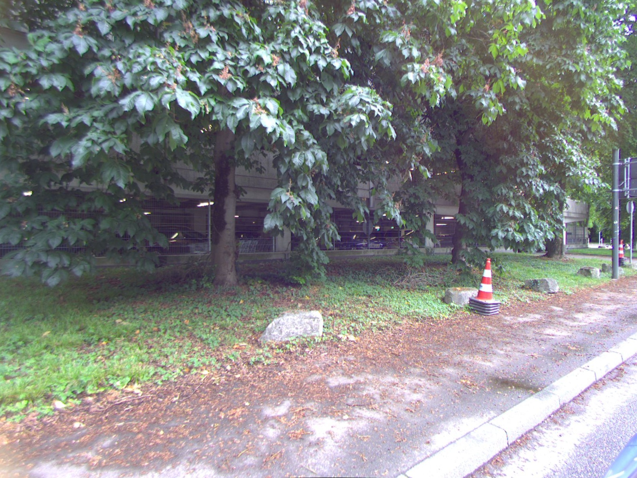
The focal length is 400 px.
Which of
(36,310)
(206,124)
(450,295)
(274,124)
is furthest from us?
(450,295)

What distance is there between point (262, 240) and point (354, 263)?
303cm

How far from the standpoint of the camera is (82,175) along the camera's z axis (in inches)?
385

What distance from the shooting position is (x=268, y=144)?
11.3 feet

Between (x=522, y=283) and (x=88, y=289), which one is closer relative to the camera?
(x=88, y=289)

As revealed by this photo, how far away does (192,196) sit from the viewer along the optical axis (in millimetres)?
11379

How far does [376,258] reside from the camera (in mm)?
14234

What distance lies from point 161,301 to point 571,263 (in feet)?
50.6

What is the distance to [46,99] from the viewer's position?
11.7ft

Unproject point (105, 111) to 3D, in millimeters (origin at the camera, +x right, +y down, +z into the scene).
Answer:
(-1805, -1044, 3420)

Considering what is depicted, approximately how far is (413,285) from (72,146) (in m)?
7.22

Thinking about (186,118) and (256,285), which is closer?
(186,118)

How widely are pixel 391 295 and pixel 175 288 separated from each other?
3.87 m

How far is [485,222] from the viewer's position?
8.73m

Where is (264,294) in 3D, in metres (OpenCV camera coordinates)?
(-0.93, 0.92, 6.90)

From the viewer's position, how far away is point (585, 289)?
9.97 meters

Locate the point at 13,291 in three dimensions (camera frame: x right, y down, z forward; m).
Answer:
(-4.51, 0.75, 6.04)

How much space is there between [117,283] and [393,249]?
11220mm

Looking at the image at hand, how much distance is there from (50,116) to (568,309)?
8.30 m

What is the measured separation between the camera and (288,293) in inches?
277

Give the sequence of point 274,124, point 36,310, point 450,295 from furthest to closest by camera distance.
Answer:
point 450,295 > point 36,310 > point 274,124

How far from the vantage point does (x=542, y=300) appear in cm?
811
